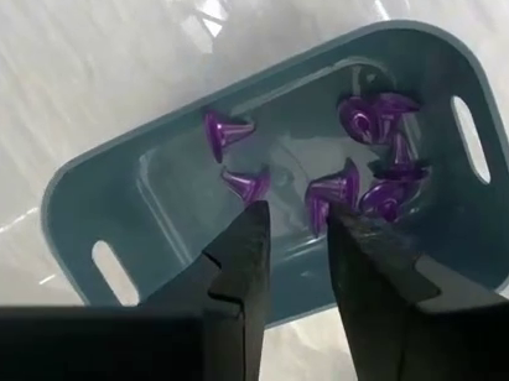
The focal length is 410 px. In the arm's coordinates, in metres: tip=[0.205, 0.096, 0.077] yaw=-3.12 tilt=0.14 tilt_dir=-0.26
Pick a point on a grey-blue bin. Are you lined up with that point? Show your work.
Grey-blue bin: at (482, 233)
Going straight down, the gripper lands at: (316, 142)
Gap right in the picture ~ 0.064 m
Gap up in the picture ~ -0.021 m
Picture right, in the arm's axes = (cos(yaw), sin(yaw)) = (cos(-3.12), sin(-3.12)) = (-1.000, -0.022)
Picture up, in the arm's axes = (-sin(yaw), cos(yaw)) = (0.022, -1.000)
Move = gap right * picture right + gap up * picture up = 0.064 * (-1.000, -0.022) + (-0.021) * (0.022, -1.000) = (-0.064, 0.020) m
New position = tip + move = (0.205, 0.096) + (-0.064, 0.020) = (0.141, 0.116) m
Length of the move = sqrt((-0.064)**2 + 0.020**2) = 0.067 m
Lined up (within 0.02 m)? 0.067 >= 0.02, so no
